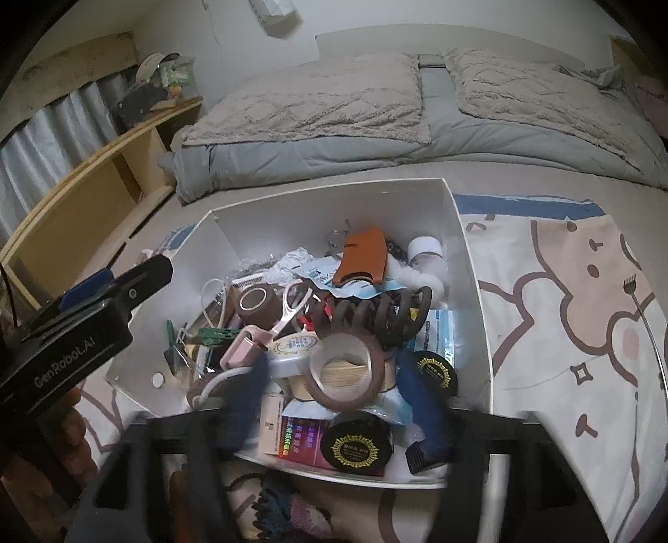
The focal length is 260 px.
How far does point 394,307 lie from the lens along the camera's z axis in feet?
0.58

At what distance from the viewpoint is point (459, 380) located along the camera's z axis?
172 millimetres

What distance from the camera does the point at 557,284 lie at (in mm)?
233

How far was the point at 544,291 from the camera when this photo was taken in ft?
0.77

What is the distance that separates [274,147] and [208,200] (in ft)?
0.79

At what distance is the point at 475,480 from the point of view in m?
0.04

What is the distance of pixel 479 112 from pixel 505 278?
49.5cm

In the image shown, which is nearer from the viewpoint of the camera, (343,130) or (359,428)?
(359,428)

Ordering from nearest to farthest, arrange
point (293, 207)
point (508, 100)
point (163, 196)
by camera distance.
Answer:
point (293, 207)
point (508, 100)
point (163, 196)

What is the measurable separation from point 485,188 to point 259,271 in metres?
0.44

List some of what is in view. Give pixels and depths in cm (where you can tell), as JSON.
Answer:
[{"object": "orange leather holder", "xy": [362, 256], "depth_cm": 24.2}, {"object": "brown tape ring", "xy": [347, 372]}, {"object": "red packet", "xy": [301, 439], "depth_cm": 17.8}, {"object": "black round tin", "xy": [358, 447], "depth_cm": 14.1}, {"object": "back scratcher", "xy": [643, 309]}]

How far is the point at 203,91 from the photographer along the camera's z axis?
30.37 inches

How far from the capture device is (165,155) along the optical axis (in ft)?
2.14

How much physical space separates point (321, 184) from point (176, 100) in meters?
0.76

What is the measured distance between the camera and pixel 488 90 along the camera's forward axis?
426 mm

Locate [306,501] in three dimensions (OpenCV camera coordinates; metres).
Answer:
(-0.023, 0.164, 0.146)

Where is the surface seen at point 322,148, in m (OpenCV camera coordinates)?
(-0.033, -0.331, 0.552)

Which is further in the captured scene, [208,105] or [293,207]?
[208,105]
